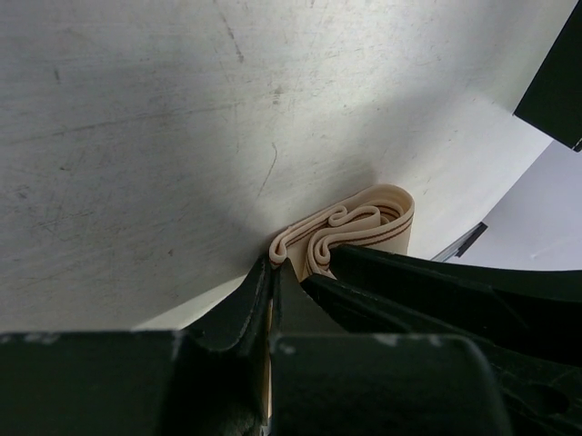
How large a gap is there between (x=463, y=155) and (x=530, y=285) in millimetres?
148

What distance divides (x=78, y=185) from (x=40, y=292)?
3.1 cm

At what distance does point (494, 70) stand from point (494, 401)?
0.188 metres

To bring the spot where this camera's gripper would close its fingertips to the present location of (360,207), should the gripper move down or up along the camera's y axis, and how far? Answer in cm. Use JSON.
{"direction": "up", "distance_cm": 2.4}

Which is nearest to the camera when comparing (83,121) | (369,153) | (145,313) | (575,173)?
(83,121)

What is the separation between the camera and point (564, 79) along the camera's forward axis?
0.212 meters

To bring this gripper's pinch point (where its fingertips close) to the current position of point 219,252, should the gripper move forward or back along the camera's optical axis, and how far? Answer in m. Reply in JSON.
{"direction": "back", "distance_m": 0.026}

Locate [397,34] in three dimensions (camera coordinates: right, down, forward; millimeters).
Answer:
(32, -55, 104)

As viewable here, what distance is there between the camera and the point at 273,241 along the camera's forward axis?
0.462ft

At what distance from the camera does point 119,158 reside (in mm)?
72

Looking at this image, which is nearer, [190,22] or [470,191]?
[190,22]

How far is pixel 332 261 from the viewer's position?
0.507ft

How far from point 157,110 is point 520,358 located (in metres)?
0.109

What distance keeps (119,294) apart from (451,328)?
9.8cm

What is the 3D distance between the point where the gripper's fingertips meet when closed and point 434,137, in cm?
10.5

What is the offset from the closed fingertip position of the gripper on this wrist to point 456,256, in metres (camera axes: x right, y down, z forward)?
(0.359, 0.056, 0.605)

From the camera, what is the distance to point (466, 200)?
379 mm

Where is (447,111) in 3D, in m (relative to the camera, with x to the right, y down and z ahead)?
(0.076, -0.053, 0.170)

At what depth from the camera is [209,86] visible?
0.074 meters

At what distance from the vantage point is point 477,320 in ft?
0.408

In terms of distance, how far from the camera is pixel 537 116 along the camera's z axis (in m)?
0.239

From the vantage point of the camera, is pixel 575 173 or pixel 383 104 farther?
pixel 575 173

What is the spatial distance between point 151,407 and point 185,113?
60mm

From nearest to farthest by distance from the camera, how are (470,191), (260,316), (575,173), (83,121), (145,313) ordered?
(83,121) → (260,316) → (145,313) → (470,191) → (575,173)

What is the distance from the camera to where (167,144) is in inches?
3.05

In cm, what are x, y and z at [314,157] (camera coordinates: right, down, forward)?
(0.8, -2.2, 12.1)

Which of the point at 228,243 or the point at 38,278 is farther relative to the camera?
the point at 228,243
